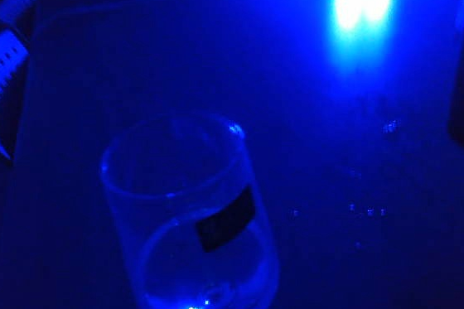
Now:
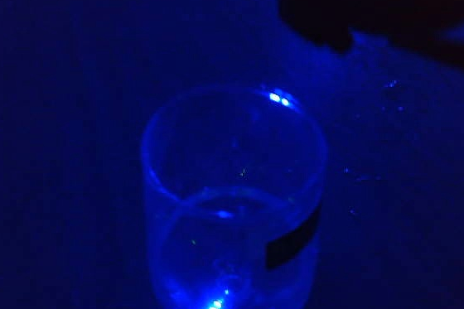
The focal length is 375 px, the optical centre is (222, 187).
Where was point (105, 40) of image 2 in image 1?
[132, 118]
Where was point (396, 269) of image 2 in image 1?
[406, 299]
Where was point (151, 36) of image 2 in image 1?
[171, 111]
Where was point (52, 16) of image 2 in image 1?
[89, 105]
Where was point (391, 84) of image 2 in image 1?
[391, 128]
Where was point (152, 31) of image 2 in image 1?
[171, 107]
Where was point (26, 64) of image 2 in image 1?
[65, 145]
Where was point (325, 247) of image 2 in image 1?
[332, 282]
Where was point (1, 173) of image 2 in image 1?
[38, 236]
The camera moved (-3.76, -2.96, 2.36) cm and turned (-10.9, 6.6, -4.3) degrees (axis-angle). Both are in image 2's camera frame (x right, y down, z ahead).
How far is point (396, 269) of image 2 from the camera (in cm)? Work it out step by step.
Match in image 1: (406, 299)
Lens distortion: small
Corrected for the turn = (406, 299) rotated by (10.9, -6.6, 4.3) degrees = (344, 232)
Disparity in x = 344 - 396 = -52 px
Pixels from centre = 344 - 222 = 122 px
Depth = (focal length * move right - pixels from centre * move ahead) / disparity = (375 * (-3.76) - 122 * 2.36) / (-52) = (-1410 - 287.92) / (-52) = -1697.92 / (-52) = 32.7 cm
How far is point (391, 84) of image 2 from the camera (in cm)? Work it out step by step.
Match in image 1: (391, 128)
Lens distortion: small
Corrected for the turn = (391, 128) rotated by (10.9, -6.6, 4.3) degrees = (354, 68)
Disparity in x = 354 - 391 = -37 px
Pixels from centre = 354 - 222 = 132 px
Depth = (focal length * move right - pixels from centre * move ahead) / disparity = (375 * (-3.76) - 132 * 2.36) / (-37) = (-1410 - 311.52) / (-37) = -1721.52 / (-37) = 46.5 cm
